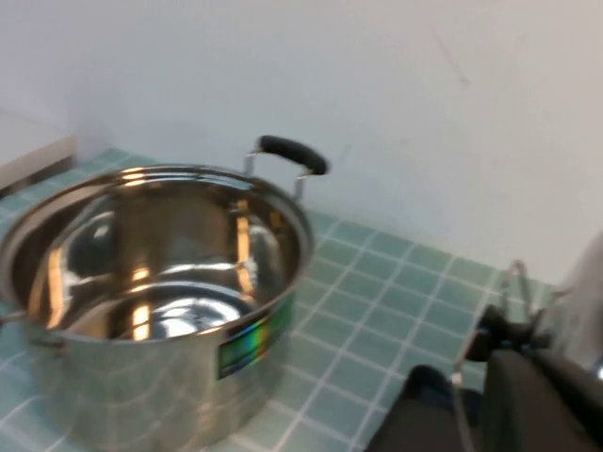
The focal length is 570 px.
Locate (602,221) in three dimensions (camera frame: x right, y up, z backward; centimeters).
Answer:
(29.3, 1.6, -55.9)

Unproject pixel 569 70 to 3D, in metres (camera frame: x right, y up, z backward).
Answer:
(0.234, 0.146, -0.499)

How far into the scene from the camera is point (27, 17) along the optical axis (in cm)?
77.5

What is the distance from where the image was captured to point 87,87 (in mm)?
796

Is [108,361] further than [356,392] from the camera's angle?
No

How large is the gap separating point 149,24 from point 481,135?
0.411 metres

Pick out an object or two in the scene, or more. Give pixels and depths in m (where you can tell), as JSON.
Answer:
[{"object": "dark tray", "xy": [424, 424], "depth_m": 0.446}, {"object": "lid", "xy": [577, 315]}]

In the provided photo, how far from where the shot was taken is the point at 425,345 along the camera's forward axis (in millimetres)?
515

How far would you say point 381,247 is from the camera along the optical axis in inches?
24.43

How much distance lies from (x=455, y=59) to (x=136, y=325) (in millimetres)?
384

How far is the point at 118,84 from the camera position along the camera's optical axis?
76.9 cm

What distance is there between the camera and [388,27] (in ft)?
1.848

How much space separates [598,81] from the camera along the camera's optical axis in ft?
1.613

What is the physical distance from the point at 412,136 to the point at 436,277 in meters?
0.153

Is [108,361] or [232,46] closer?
[108,361]

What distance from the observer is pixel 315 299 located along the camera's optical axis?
1.805 feet

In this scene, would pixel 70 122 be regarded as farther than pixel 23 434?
Yes

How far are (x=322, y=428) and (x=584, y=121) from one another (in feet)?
1.159
